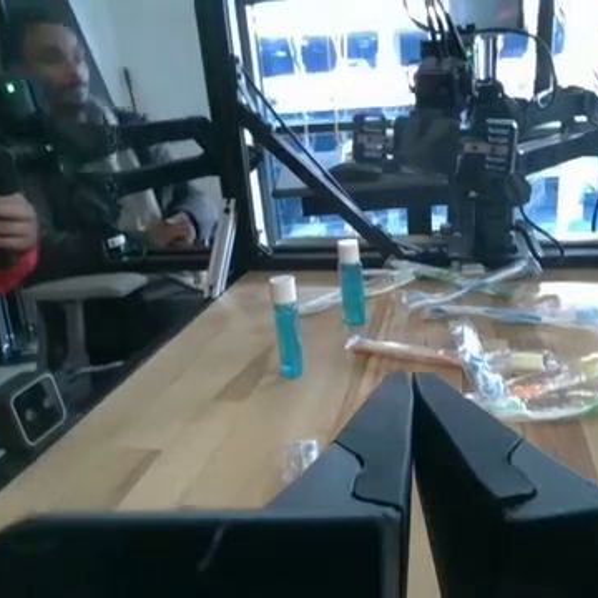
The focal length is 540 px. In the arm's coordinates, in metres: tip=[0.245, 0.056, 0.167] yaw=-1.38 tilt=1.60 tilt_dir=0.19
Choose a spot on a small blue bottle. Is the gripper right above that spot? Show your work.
Small blue bottle: at (283, 283)
Going straight down, the gripper lands: below the picture
Offset right in the picture ≈ -0.092 m
Offset up in the picture ≈ 0.353 m
Picture right, in the arm's axes = (cos(yaw), sin(yaw)) = (cos(-1.38), sin(-1.38)) = (0.190, -0.982)
Picture up, in the arm's axes = (-sin(yaw), cos(yaw)) = (0.982, 0.190)
Move = offset right × picture right + offset up × picture up = -0.092 × (0.190, -0.982) + 0.353 × (0.982, 0.190) = (0.329, 0.157) m
Target = tip + move = (0.245, 0.056) + (0.329, 0.157) = (0.574, 0.213) m
Distance to move = √(0.329² + 0.157²) = 0.365 m
Lined up (within 0.02 m)? 0.365 ≥ 0.02, so no
